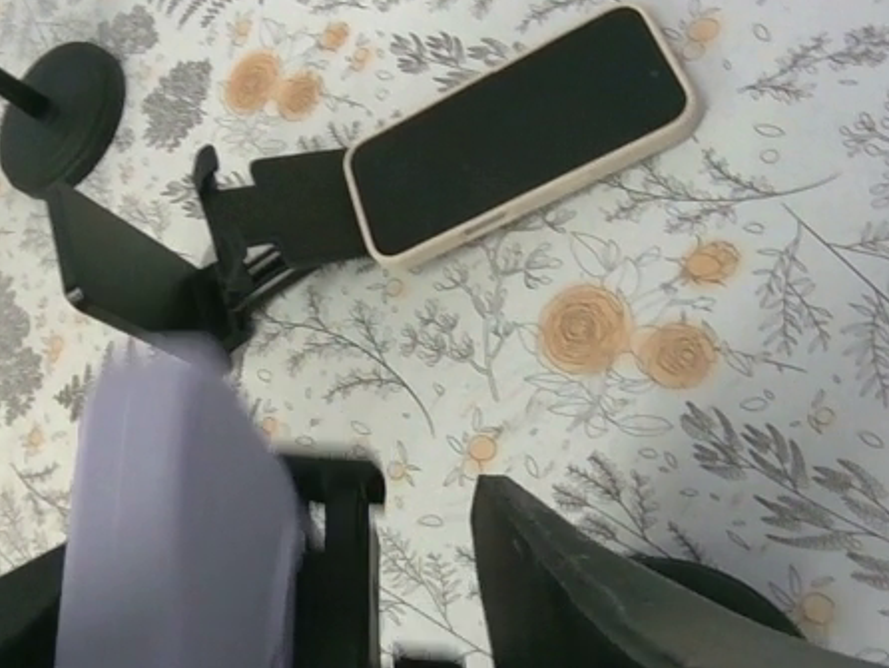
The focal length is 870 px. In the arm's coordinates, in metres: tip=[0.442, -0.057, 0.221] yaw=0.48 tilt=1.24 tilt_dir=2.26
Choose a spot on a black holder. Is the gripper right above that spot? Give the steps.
Black holder: at (282, 220)
Going straight down, the gripper lands at: (634, 584)
Offset right in the image ~ -0.135 m
Offset up in the image ~ 0.173 m
Image right, in the arm's axes = (cos(yaw), sin(yaw)) = (cos(0.48), sin(0.48)) = (0.887, 0.462)
Image up, in the arm's axes = (-sin(yaw), cos(yaw)) = (-0.462, 0.887)
Move = offset right * image right + offset up * image up = -0.135 * (0.887, 0.462) + 0.173 * (-0.462, 0.887) = (-0.200, 0.091) m
New position = tip + move = (0.442, -0.057) + (-0.200, 0.091) = (0.242, 0.034) m
Distance to move = sqrt((-0.200)**2 + 0.091**2) = 0.220 m
Lined up (within 0.02 m)? 0.220 >= 0.02, so no
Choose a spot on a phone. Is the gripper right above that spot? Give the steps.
Phone: at (583, 106)
Going straight down, the gripper lands at: (634, 584)
Offset right in the image ~ 0.004 m
Offset up in the image ~ 0.201 m
Image right, in the arm's axes = (cos(yaw), sin(yaw)) = (cos(0.48), sin(0.48)) = (0.887, 0.462)
Image up, in the arm's axes = (-sin(yaw), cos(yaw)) = (-0.462, 0.887)
Move = offset right * image right + offset up * image up = 0.004 * (0.887, 0.462) + 0.201 * (-0.462, 0.887) = (-0.089, 0.180) m
New position = tip + move = (0.442, -0.057) + (-0.089, 0.180) = (0.353, 0.123) m
Distance to move = sqrt((-0.089)**2 + 0.180**2) = 0.201 m
Lined up (within 0.02 m)? 0.201 >= 0.02, so no
